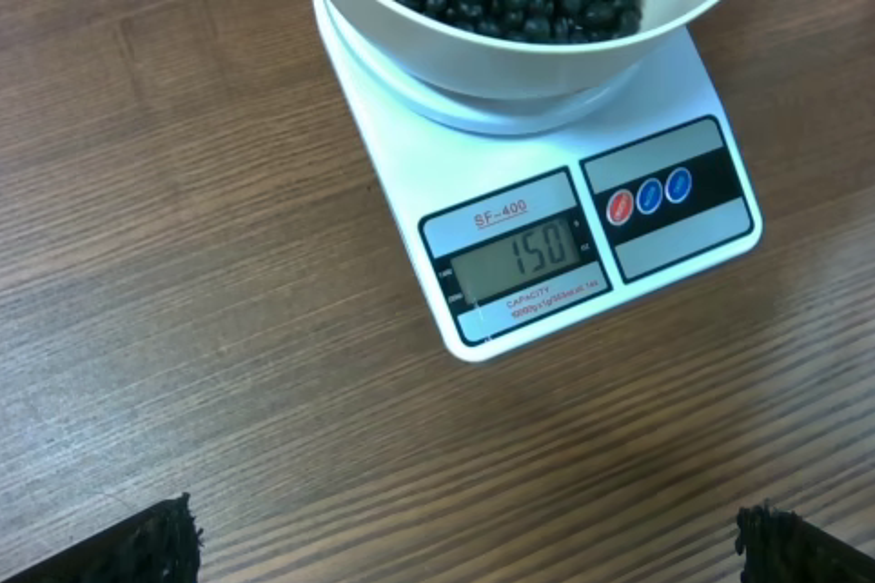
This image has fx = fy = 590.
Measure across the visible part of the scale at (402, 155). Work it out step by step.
Real span ≈ 15.0 cm
Opposite edges: (381, 188), (700, 61)
Apparent span = √((700 - 381)² + (188 - 61)²) = 343 px
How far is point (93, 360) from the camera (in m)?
0.231
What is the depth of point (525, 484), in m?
0.250
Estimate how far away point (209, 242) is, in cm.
24.3
